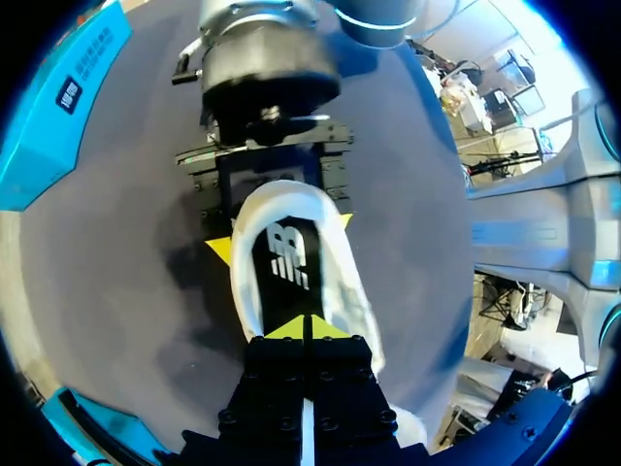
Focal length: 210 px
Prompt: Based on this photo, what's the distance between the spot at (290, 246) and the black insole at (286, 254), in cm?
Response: 0.8 centimetres.

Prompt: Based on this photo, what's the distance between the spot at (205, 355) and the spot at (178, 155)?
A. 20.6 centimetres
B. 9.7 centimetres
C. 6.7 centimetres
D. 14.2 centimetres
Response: A

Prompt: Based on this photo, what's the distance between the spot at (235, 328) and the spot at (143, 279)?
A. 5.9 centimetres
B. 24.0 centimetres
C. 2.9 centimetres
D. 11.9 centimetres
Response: D

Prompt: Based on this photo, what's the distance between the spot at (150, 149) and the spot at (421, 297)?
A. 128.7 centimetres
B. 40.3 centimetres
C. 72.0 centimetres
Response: B

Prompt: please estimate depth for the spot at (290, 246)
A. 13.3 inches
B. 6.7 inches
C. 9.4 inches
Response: B

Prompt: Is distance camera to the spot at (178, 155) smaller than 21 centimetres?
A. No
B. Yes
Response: B

